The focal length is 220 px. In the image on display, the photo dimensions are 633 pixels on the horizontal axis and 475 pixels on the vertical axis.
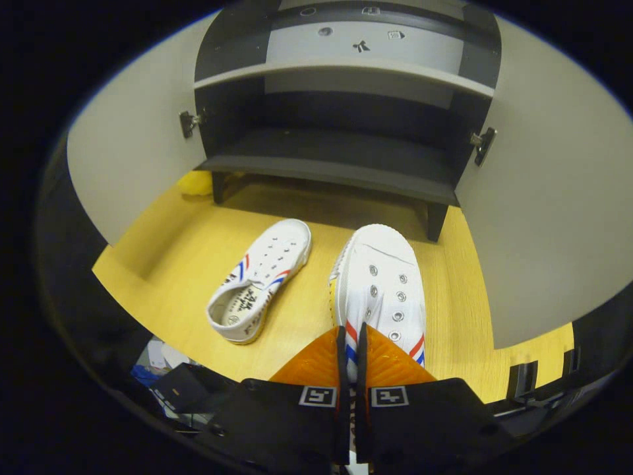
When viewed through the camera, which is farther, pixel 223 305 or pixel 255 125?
pixel 255 125

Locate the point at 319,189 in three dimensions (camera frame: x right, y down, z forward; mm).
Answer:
(5, -122, 464)

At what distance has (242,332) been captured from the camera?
207 mm

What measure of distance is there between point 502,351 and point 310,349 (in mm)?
326

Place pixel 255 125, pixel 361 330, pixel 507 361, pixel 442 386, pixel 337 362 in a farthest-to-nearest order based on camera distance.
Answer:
pixel 255 125 > pixel 507 361 > pixel 361 330 > pixel 337 362 > pixel 442 386

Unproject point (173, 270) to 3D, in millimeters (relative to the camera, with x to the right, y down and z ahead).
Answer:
(-260, 62, 311)

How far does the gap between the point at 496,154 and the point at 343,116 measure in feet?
1.33

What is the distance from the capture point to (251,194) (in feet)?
1.49

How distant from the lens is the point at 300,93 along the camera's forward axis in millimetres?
423

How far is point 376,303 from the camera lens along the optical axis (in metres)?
0.15

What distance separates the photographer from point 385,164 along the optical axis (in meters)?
0.33

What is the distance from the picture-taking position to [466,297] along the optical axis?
0.887ft

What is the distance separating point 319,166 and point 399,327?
0.909ft

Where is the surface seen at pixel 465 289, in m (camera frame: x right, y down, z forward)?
(0.248, 0.102, 0.281)

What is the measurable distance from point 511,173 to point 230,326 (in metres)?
0.33

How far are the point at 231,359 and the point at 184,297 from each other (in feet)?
0.44

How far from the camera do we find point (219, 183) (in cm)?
40.4

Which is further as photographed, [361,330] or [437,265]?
[437,265]

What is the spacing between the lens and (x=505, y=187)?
13.6cm

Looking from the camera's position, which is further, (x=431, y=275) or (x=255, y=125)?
(x=255, y=125)

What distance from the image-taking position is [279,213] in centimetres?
41.0

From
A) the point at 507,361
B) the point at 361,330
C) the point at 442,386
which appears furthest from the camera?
the point at 507,361

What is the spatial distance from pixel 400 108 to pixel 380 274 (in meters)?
0.48
